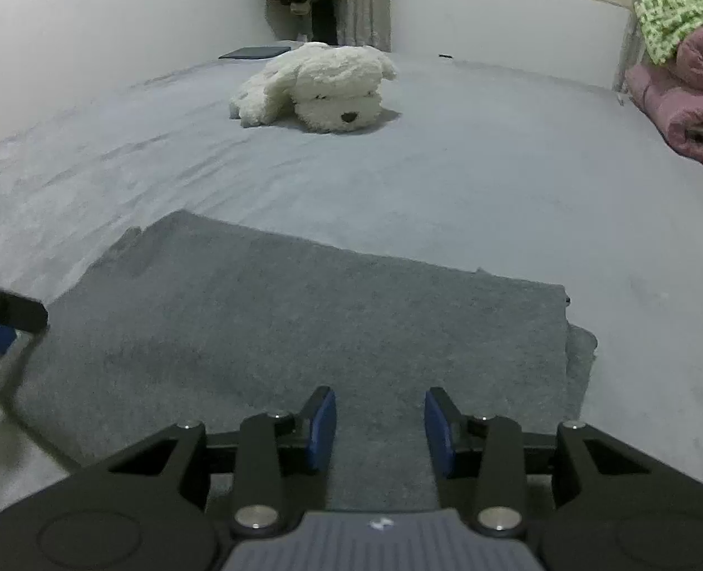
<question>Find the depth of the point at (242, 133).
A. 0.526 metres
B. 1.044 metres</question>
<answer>A. 0.526 metres</answer>
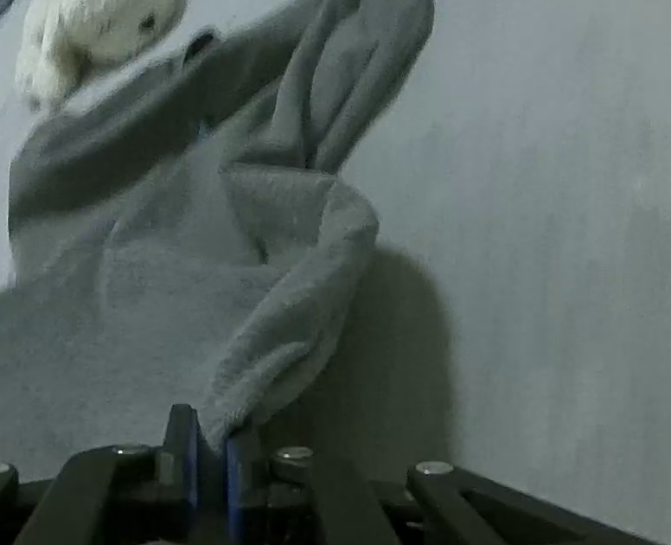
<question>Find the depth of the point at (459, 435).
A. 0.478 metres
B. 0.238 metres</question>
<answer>B. 0.238 metres</answer>
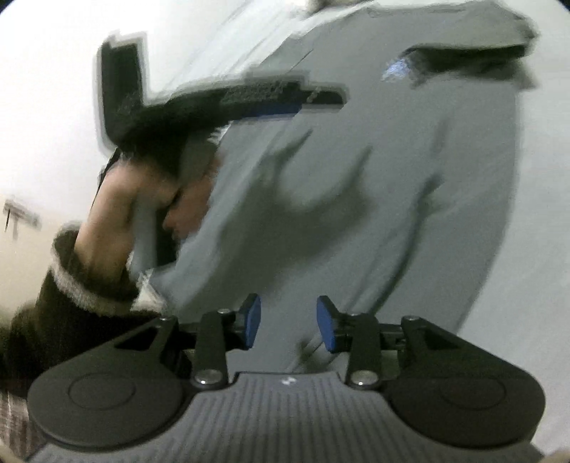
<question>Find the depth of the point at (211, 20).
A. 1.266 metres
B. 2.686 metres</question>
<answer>A. 1.266 metres</answer>
